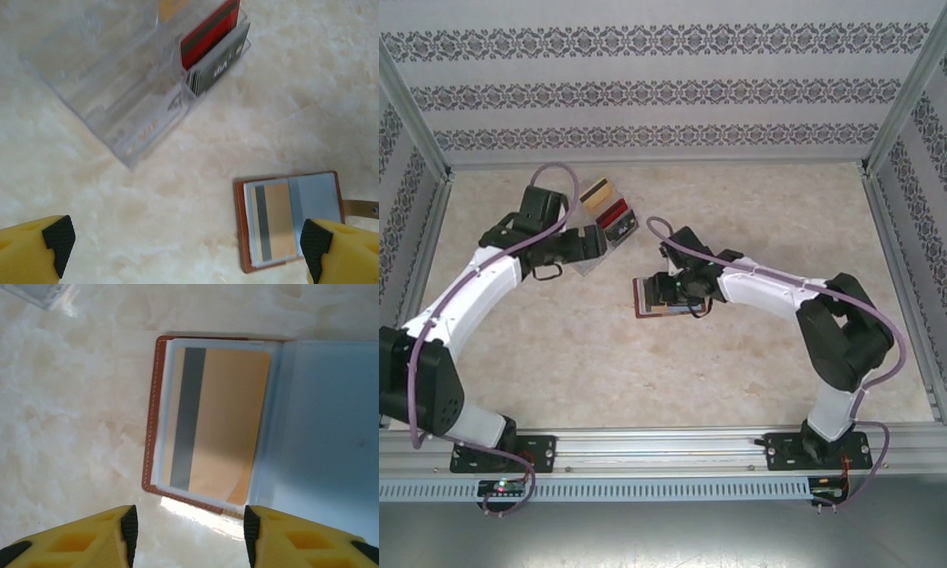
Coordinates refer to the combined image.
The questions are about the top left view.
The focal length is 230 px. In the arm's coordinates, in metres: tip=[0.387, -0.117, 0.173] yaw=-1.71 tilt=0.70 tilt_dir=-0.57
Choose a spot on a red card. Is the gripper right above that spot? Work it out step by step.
Red card: at (210, 32)
Spot straight below the gripper: (137, 201)
Gap right in the picture ≈ 0.053 m
Gap up in the picture ≈ 0.158 m
Picture right, in the arm's axes = (cos(yaw), sin(yaw)) = (cos(-1.71), sin(-1.71)) = (-0.139, -0.990)
Picture up, in the arm's axes = (-sin(yaw), cos(yaw)) = (0.990, -0.139)
Move = gap right * picture right + gap up * picture up = 0.053 * (-0.139, -0.990) + 0.158 * (0.990, -0.139) = (0.149, -0.074) m
Goal = tip + move = (0.387, -0.117) + (0.149, -0.074) = (0.536, -0.191) m
Distance to move = sqrt(0.149^2 + (-0.074)^2) = 0.166 m
Lined up (within 0.02 m)? 0.166 >= 0.02, so no
